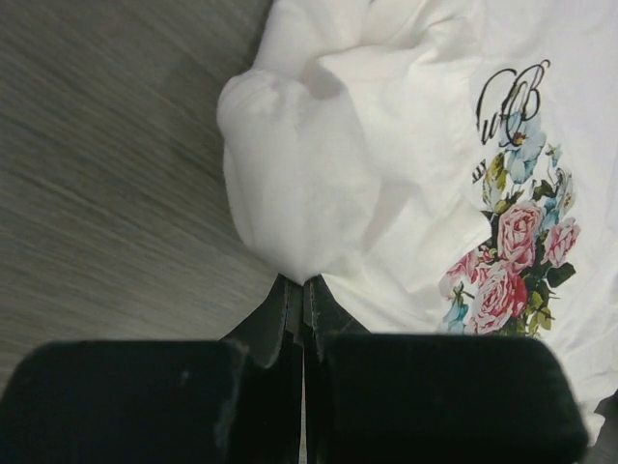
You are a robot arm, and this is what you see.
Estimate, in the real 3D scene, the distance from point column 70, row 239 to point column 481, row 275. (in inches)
11.4 in
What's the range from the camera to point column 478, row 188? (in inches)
11.3 in
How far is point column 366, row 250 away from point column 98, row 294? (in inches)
5.1 in
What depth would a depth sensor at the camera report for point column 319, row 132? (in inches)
6.7 in
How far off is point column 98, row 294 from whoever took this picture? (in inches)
7.1 in
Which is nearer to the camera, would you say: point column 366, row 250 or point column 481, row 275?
point column 366, row 250
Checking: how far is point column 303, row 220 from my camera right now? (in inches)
6.6 in
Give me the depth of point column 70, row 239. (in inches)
6.6 in
